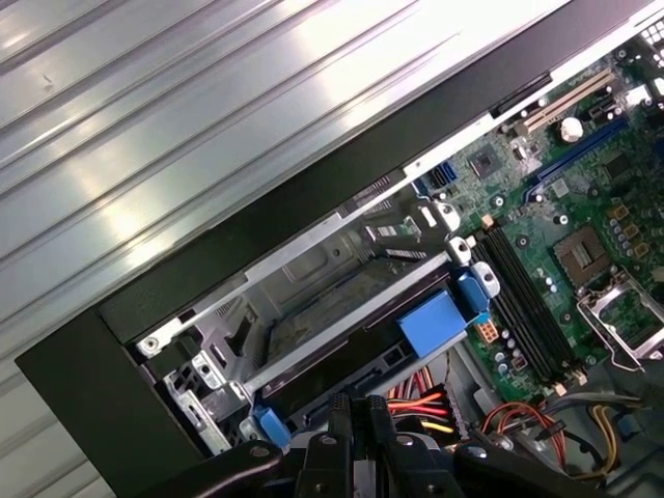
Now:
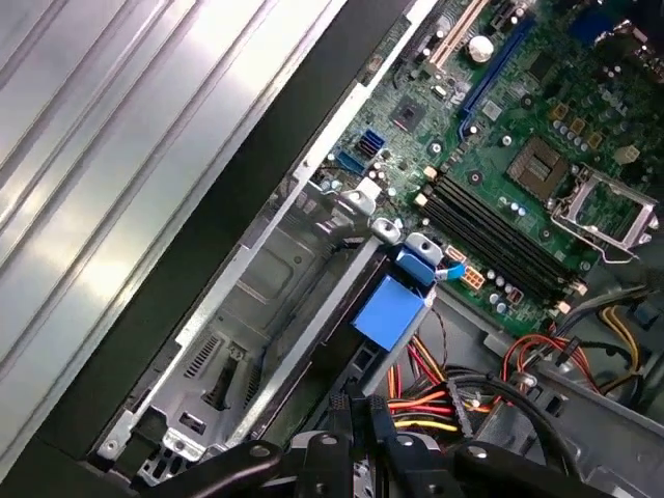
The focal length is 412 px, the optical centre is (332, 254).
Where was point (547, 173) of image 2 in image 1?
[588, 263]
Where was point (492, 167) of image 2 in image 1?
[541, 238]
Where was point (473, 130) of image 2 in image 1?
[538, 198]
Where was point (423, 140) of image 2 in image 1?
[490, 190]
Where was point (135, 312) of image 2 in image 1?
[224, 234]
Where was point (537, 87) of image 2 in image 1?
[607, 183]
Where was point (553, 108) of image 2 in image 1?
[615, 207]
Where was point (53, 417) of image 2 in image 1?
[115, 298]
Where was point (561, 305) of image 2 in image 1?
[558, 387]
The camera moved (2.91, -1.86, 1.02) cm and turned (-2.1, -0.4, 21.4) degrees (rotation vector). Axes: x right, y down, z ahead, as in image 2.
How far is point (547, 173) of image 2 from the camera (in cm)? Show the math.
In image 1: (588, 263)
Lens distortion: small
Corrected for the turn = (588, 263) rotated by (2.1, 0.4, -21.4) degrees = (576, 153)
Parallax in x = 576 − 547 = 29 px
Pixels from centre = 576 − 332 = 244 px
Depth = (focal length × move right − pixels from centre × move ahead) / parallax = (412 × 2.91 − 244 × 1.02) / 29 = (1198.92 − 248.88) / 29 = 950.04 / 29 = 32.8 cm
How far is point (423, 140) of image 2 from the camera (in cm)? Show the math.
In image 1: (490, 190)
Lens distortion: small
Corrected for the turn = (490, 190) rotated by (2.1, 0.4, -21.4) degrees = (457, 120)
Parallax in x = 457 − 423 = 34 px
Pixels from centre = 457 − 332 = 125 px
Depth = (focal length × move right − pixels from centre × move ahead) / parallax = (412 × 2.91 − 125 × 1.02) / 34 = (1198.92 − 127.5) / 34 = 1071.42 / 34 = 31.5 cm
